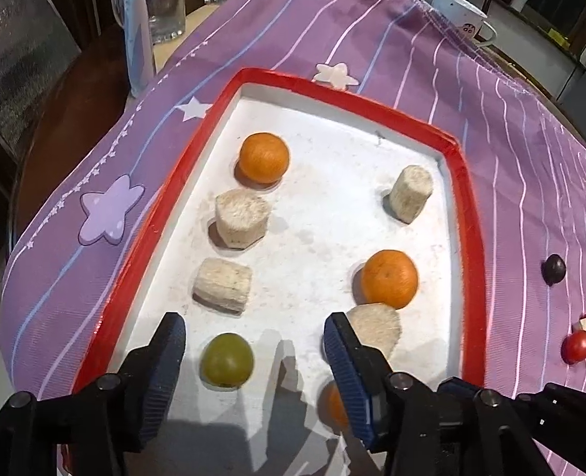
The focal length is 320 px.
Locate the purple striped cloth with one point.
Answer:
[531, 178]

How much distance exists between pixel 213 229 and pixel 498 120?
1.374ft

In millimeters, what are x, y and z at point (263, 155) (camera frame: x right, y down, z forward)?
(-18, -52, 193)

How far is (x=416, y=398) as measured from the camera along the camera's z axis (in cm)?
7.1

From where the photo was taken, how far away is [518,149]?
1.110 ft

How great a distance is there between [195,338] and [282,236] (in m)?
0.082

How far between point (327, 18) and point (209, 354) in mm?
381

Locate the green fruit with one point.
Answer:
(227,360)

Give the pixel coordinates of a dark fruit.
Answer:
(553, 270)

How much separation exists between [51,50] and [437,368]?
2.258 ft

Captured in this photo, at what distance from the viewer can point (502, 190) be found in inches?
10.95

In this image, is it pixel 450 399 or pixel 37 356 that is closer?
pixel 450 399

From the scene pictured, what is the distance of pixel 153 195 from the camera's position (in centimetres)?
19.7

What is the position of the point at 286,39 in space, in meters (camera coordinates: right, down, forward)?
(-0.002, -0.226, 0.313)

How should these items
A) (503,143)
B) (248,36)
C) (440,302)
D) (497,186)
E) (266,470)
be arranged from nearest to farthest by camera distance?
1. (266,470)
2. (440,302)
3. (497,186)
4. (248,36)
5. (503,143)

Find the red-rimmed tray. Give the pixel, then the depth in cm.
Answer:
[472, 250], 20.3 cm

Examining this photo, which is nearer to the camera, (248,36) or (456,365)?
(456,365)

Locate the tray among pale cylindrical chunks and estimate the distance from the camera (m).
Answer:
(308, 207), 0.213 m

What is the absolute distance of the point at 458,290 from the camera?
8.00 inches

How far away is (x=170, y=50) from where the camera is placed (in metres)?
0.338

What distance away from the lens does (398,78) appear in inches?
12.51

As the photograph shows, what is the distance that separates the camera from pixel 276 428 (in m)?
0.144
